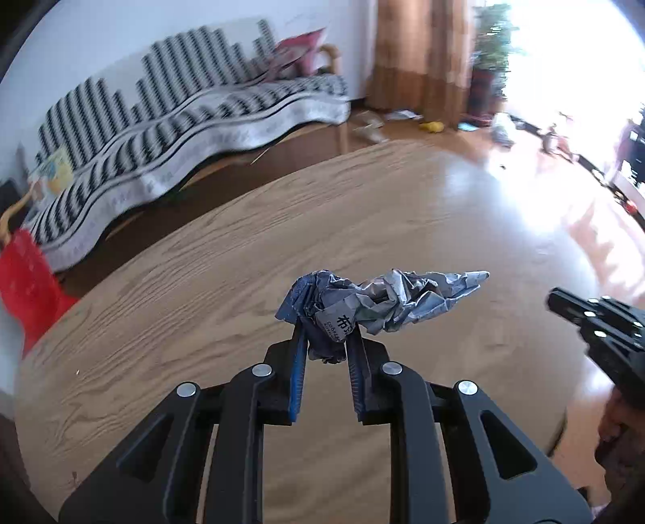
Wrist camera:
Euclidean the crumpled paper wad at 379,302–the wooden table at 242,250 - 23.8 centimetres
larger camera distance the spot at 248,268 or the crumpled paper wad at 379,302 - the spot at 248,268
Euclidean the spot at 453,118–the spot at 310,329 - 216.3 centimetres
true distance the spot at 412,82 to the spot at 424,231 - 204.8 centimetres
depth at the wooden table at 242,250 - 29.8 centimetres
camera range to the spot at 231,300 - 25.3 centimetres
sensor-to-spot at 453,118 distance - 156.2 centimetres
